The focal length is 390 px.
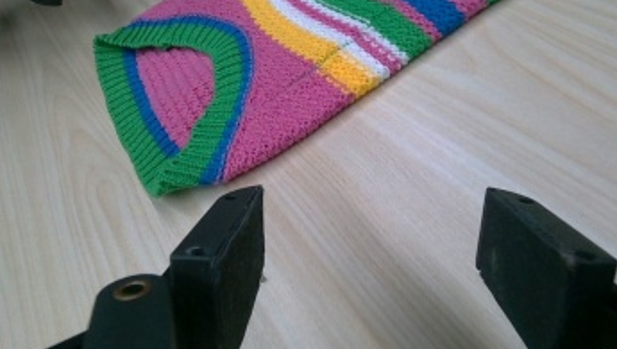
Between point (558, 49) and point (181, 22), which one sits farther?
point (181, 22)

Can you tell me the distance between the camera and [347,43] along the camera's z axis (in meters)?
0.187

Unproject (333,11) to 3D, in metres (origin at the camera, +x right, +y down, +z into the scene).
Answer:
(0.013, -0.084, 0.202)

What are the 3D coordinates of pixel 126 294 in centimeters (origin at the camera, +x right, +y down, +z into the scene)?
(-3.1, 2.0, 6.7)

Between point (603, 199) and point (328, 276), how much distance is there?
0.319ft

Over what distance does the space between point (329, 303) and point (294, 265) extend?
0.021m

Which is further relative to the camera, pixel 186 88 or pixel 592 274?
pixel 186 88

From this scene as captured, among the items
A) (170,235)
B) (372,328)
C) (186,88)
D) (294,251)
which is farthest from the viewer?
(186,88)

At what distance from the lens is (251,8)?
0.227 m

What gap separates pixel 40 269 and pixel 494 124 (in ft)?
0.710

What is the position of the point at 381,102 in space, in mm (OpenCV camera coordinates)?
(33, -32, 172)

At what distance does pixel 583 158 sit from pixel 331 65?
0.364 ft

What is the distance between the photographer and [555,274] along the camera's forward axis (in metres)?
0.066

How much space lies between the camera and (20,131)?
0.836 ft

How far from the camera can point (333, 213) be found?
6.04 inches

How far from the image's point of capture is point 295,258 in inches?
5.89

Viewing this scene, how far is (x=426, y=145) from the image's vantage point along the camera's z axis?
154 mm

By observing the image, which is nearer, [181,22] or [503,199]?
[503,199]

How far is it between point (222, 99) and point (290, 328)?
115 millimetres

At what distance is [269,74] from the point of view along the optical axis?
0.193m

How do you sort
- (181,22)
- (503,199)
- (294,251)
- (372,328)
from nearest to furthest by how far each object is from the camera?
(503,199) → (372,328) → (294,251) → (181,22)

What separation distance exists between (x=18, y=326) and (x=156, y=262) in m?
0.072

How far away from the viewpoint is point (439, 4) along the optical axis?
17.8 cm
